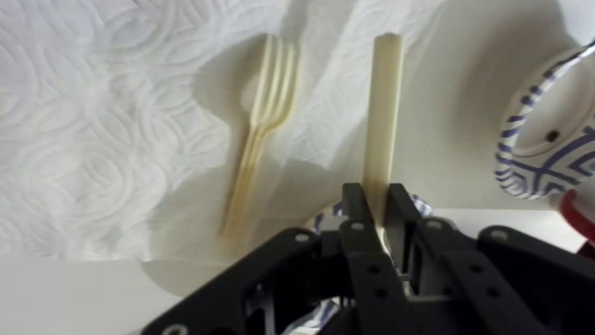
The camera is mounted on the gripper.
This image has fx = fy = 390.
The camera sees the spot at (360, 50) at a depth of 23.6cm.
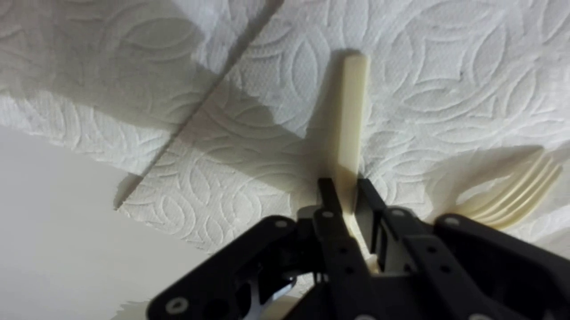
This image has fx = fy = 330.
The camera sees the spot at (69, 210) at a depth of 17.4cm.
